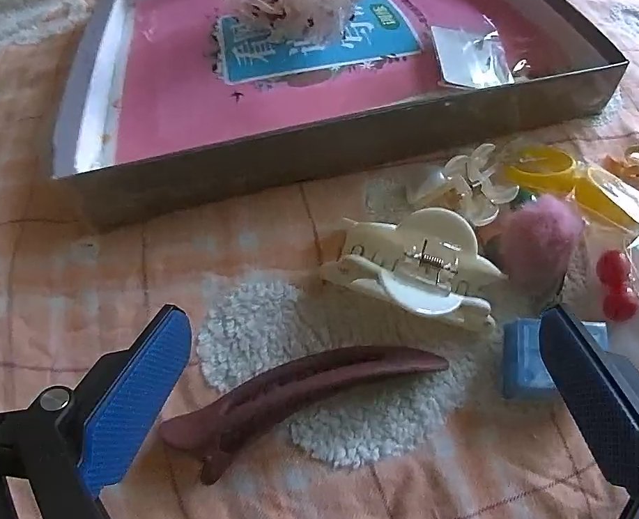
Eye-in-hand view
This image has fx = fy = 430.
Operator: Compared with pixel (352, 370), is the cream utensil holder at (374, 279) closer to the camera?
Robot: Cream utensil holder not visible
Operator: Find the maroon hair clip. Give the pixel, then the depth in millimetres.
Robot: (308, 391), 142 millimetres
Operator: What's the depth of pixel (440, 332) in this frame?
Robot: 171 millimetres
Operator: Where in the image can you see a shallow box?
Robot: (294, 161)
